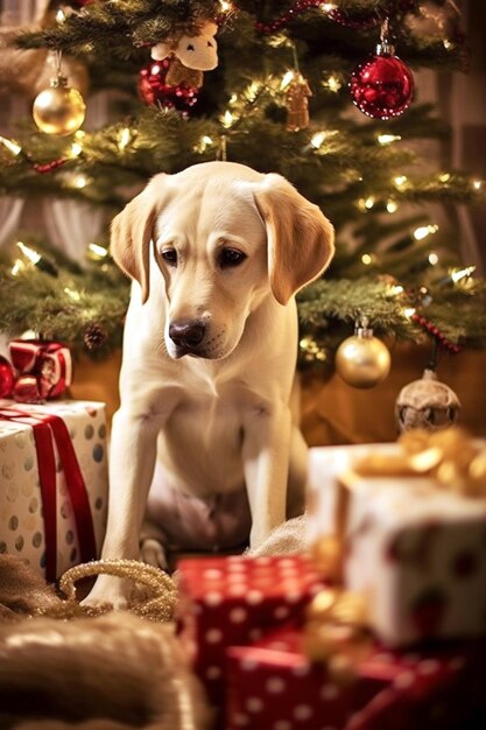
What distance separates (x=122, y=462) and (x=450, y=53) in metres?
1.28

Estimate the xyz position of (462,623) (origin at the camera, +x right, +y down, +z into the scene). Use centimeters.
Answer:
(21, 24, 95)

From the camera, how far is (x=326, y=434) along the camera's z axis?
2625 millimetres

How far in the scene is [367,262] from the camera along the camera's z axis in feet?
9.21

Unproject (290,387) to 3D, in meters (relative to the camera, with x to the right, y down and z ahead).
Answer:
(0.10, 0.05, 2.15)

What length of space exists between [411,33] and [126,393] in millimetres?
1154

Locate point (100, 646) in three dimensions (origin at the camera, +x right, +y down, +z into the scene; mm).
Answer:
(-159, 315, 1136)

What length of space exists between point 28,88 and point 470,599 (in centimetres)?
264

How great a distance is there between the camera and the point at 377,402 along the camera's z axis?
104 inches

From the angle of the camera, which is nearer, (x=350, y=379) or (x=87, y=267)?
(x=350, y=379)

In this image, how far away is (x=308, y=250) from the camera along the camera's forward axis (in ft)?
6.38

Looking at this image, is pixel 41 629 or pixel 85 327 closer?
pixel 41 629

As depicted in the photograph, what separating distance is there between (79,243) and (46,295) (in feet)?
4.05

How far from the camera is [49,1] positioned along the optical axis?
3.21m

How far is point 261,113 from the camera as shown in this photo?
2314 millimetres

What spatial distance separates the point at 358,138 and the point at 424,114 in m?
0.34

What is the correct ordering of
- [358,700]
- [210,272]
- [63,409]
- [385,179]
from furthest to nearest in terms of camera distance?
[385,179], [63,409], [210,272], [358,700]

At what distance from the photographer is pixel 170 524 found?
231 cm

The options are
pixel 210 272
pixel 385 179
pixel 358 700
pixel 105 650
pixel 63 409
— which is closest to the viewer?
pixel 358 700

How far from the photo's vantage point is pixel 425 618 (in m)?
0.94

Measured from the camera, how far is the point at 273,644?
3.30 ft

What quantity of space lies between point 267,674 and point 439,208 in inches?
121

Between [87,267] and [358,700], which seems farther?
[87,267]
